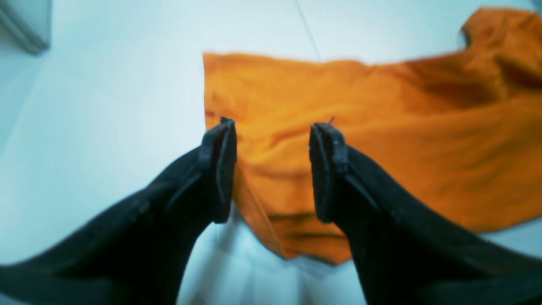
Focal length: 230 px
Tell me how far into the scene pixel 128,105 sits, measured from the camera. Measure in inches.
approx. 10.4 in

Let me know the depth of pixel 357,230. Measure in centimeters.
approx. 7.6 cm

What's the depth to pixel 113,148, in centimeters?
approx. 24.9 cm

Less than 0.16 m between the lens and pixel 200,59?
no

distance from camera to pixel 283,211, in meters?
approx. 0.205 m

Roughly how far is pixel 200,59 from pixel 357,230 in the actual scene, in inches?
approx. 10.9 in

